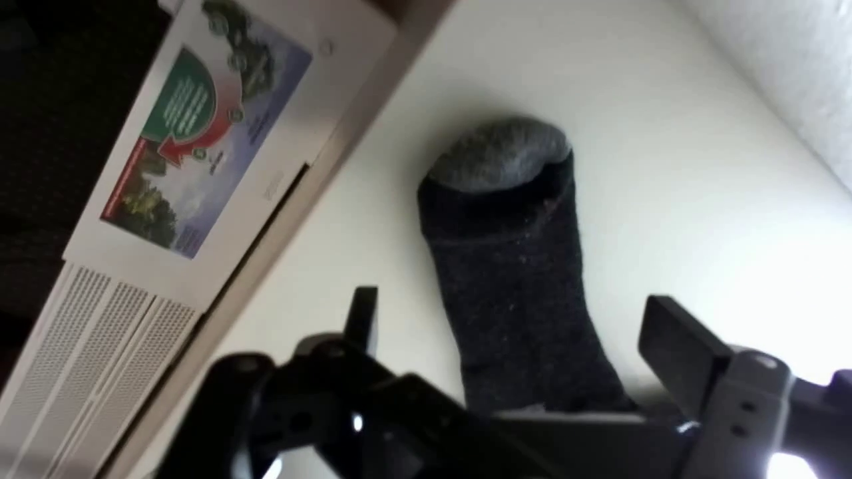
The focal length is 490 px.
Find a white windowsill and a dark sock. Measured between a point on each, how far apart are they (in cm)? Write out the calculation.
White windowsill: pixel (639, 166), depth ≈ 22.5 cm
Dark sock: pixel (518, 279), depth ≈ 23.5 cm
Difference in the image plane ≈ 7.5 cm
Depth difference = 23.5 - 22.5 = 1.0 cm
Total distance = √(difference in the image plane² + depth difference²) = √(7.5² + 1.0²) = 7.6 cm
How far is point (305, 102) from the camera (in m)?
0.35
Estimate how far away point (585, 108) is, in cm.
20.6
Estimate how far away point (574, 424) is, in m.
0.09
